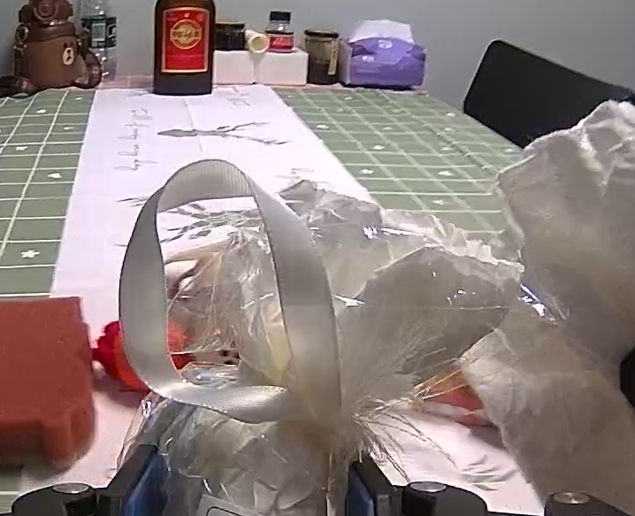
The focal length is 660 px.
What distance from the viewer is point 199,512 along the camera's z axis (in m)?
0.12

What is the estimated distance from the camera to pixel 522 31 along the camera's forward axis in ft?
4.35

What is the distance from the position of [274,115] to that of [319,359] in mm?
858

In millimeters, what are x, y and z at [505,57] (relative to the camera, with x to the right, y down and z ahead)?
(335, -354, 1100)

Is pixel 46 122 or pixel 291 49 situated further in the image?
pixel 291 49

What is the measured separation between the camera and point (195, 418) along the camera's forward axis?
13.2 cm

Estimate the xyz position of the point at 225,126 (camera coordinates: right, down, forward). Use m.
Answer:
(-0.124, -0.180, 0.883)

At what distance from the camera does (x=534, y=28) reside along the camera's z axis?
4.362 ft

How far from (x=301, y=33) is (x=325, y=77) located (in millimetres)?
105

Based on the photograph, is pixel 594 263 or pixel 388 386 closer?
pixel 388 386

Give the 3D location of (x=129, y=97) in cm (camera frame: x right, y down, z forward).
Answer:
(-29.4, -25.8, 100.2)

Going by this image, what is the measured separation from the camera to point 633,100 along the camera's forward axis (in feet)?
2.61

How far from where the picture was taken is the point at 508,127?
3.404ft

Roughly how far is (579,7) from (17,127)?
1182 mm

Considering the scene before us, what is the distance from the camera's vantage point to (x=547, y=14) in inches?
51.99

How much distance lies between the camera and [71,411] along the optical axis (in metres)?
0.30

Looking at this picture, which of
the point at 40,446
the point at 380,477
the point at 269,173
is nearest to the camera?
the point at 380,477

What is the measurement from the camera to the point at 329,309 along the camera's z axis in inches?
5.06

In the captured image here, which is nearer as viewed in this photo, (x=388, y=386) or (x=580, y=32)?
(x=388, y=386)

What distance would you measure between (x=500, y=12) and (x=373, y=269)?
52.16 inches

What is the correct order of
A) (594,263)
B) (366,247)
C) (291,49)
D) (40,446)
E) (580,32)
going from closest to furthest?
(366,247)
(594,263)
(40,446)
(291,49)
(580,32)

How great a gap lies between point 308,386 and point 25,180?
619mm

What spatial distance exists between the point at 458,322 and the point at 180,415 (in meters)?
0.06
